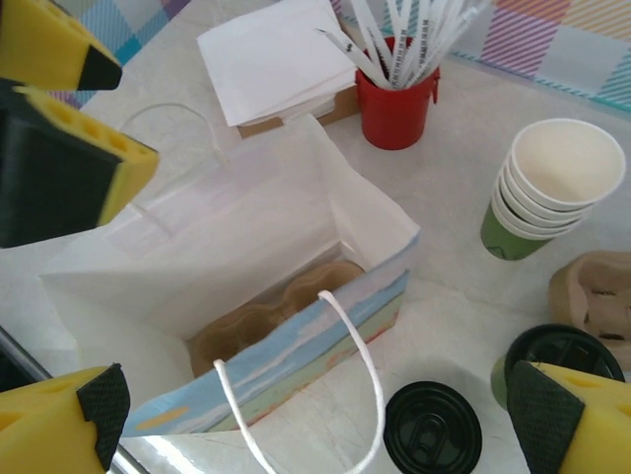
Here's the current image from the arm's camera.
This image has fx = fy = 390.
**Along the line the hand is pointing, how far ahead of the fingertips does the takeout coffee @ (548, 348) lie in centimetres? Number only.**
17.7

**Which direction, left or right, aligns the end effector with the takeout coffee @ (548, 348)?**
right

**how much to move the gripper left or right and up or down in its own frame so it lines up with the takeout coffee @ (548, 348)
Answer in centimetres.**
19.4 to the right, 14.8 down

